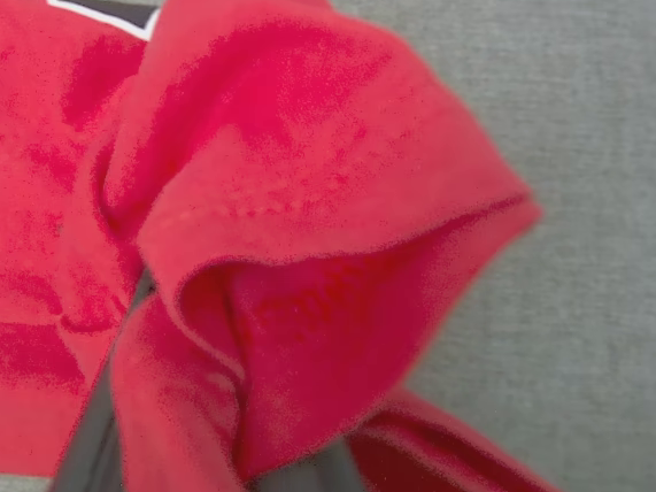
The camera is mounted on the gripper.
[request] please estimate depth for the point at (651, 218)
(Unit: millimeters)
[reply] It's roughly 165 mm from the lens.
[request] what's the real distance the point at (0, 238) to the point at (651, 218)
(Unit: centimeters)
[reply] Somewhere around 17.6 cm.
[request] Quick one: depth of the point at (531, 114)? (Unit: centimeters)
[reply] Estimated at 16.5 cm.
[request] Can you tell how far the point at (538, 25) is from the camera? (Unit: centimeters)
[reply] Roughly 16.7 cm from the viewpoint.
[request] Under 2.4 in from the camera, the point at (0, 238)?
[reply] no
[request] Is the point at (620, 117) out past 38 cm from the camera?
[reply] no
